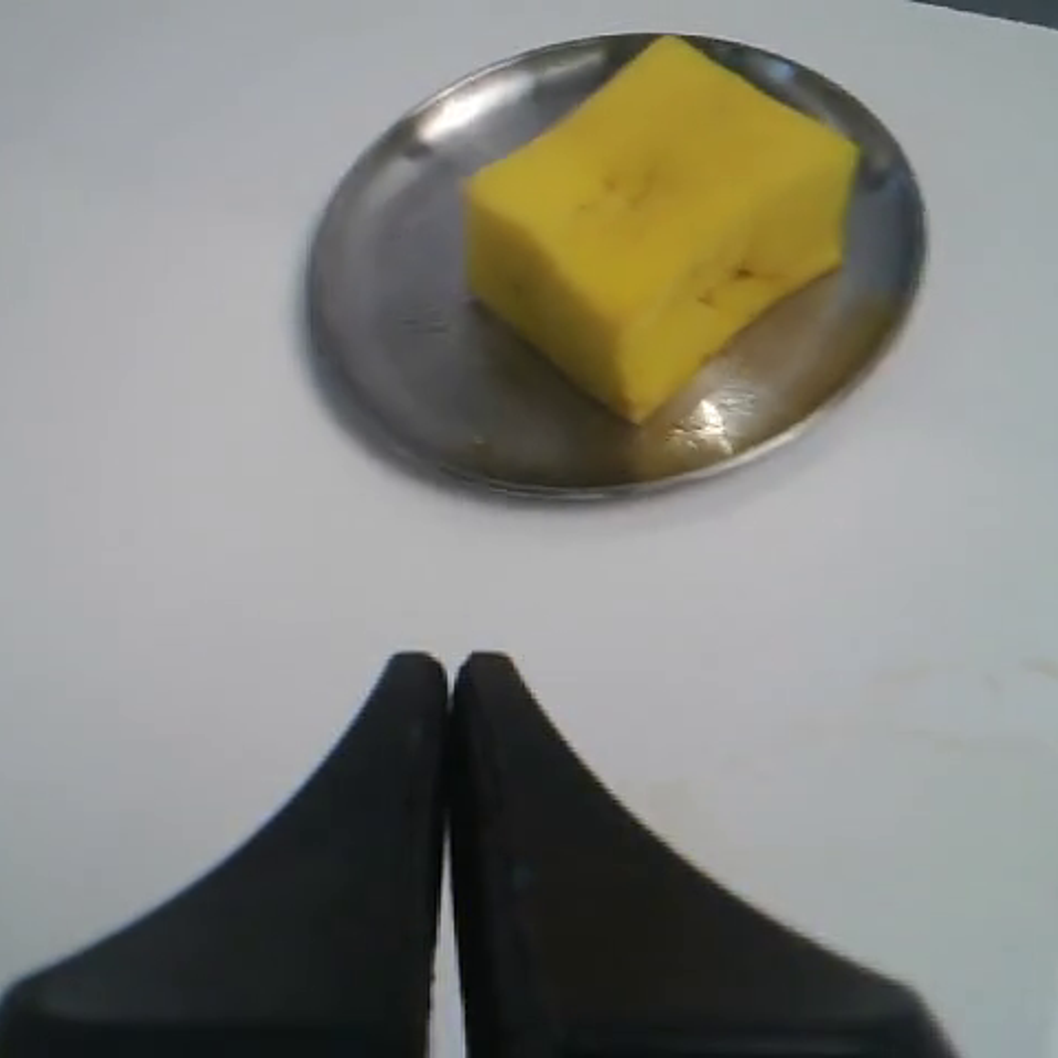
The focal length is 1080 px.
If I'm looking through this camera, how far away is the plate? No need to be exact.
46 centimeters
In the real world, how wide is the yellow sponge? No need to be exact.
13 centimeters
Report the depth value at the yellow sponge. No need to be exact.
41 centimeters
